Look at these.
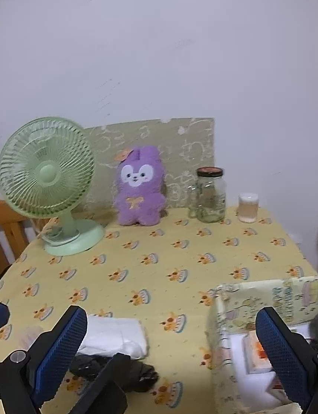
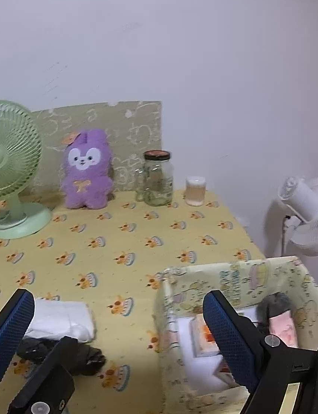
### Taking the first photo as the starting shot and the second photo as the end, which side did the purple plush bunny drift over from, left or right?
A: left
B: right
B

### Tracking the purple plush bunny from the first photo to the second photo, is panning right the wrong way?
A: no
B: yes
B

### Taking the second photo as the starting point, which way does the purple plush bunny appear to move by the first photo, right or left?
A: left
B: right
B

